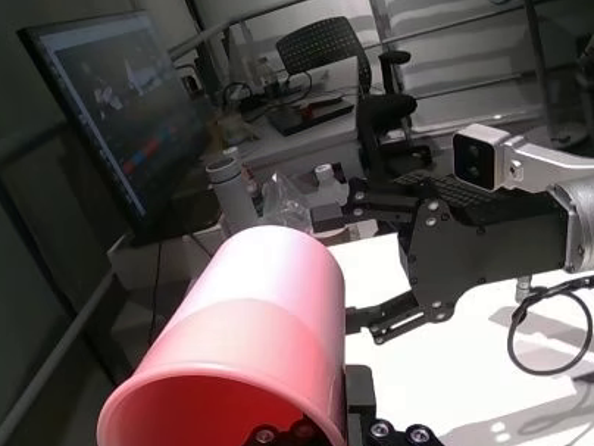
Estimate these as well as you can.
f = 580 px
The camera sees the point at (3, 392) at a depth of 113.7 cm.
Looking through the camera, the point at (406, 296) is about 37.1 cm away.
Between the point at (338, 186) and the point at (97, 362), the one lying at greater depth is the point at (97, 362).
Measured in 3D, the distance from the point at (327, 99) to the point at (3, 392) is 124.4 cm.
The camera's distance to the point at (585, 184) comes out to 33.7 cm.
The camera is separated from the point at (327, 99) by 187.9 cm.
